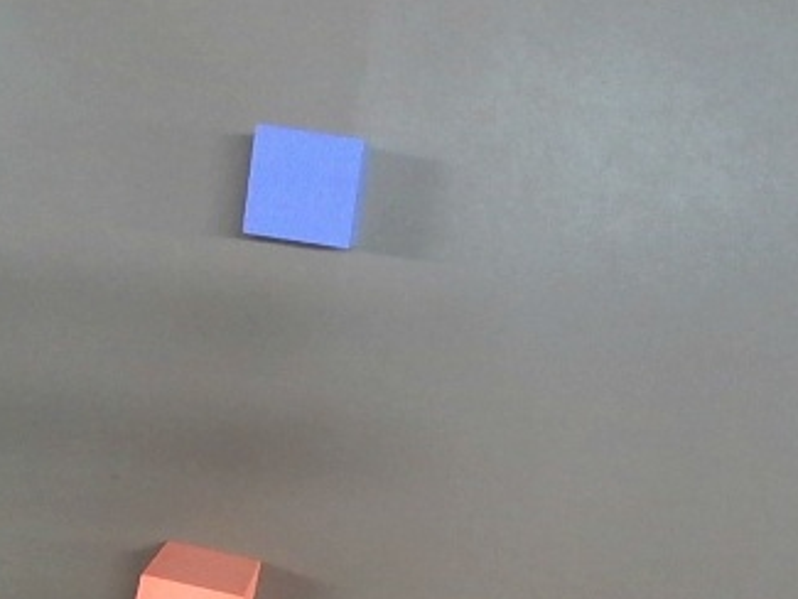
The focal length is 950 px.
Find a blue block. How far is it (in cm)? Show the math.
Position in the image: (303, 182)
Endpoints: (248, 180), (363, 194)
Size in the image = √((363 - 248)² + (194 - 180)²) = 116 px
Physical size ≈ 6.3 cm
Depth = focal length × physical size / size in the image = 950 × 6.3 / 116 = 51.6 cm
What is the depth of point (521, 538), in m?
0.606
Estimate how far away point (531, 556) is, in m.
0.607
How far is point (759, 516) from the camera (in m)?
0.600
